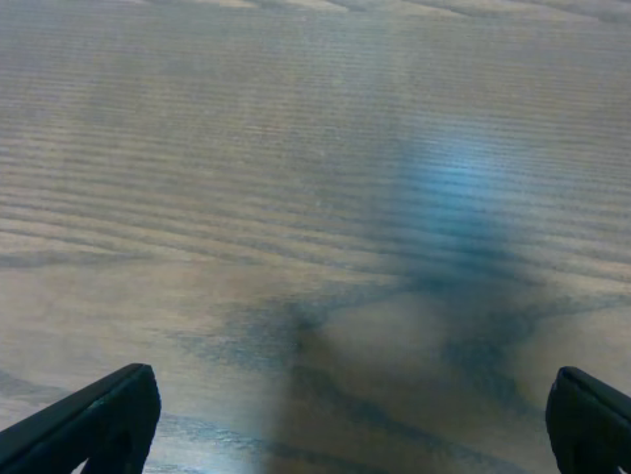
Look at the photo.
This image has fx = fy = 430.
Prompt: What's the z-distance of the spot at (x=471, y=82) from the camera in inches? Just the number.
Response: 9.5

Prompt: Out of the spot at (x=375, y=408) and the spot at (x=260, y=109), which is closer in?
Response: spot at (x=375, y=408)

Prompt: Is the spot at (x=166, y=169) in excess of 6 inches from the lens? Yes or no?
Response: yes

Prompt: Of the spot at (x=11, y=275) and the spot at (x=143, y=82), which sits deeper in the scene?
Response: spot at (x=143, y=82)

